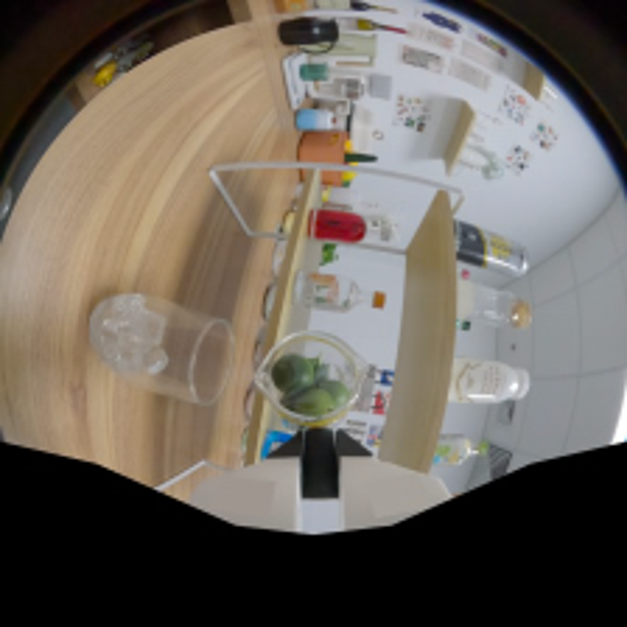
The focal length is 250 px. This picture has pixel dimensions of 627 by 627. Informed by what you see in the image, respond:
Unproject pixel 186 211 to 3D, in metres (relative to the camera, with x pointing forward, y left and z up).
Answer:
(0.264, 0.164, 0.134)

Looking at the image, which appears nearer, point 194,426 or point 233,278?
point 194,426

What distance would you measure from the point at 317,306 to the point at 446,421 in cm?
219.8

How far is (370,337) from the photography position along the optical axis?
2.032 m

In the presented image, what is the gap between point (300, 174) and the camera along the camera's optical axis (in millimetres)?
755

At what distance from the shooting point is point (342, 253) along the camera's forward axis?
219.7cm

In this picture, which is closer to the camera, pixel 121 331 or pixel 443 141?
pixel 121 331

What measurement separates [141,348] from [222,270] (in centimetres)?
29.3

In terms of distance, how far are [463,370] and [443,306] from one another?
0.071 metres

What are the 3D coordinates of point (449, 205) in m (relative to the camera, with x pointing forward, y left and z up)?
(0.237, -0.161, 0.130)

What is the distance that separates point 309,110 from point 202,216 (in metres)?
0.544

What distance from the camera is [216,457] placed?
1.471 ft

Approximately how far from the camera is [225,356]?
182 mm

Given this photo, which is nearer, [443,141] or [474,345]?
[443,141]

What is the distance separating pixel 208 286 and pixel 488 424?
2.538 metres

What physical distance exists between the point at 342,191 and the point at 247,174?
42.7 cm

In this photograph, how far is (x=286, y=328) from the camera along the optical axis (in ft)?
0.838

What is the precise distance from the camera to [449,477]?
1696 millimetres

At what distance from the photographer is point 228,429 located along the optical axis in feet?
1.664

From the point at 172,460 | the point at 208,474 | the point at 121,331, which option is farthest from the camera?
the point at 208,474

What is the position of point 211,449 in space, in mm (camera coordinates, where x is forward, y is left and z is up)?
(422, 213, -280)

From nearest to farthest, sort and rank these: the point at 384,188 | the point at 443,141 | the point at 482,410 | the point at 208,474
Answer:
1. the point at 208,474
2. the point at 443,141
3. the point at 384,188
4. the point at 482,410

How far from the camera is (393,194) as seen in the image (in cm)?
124.3
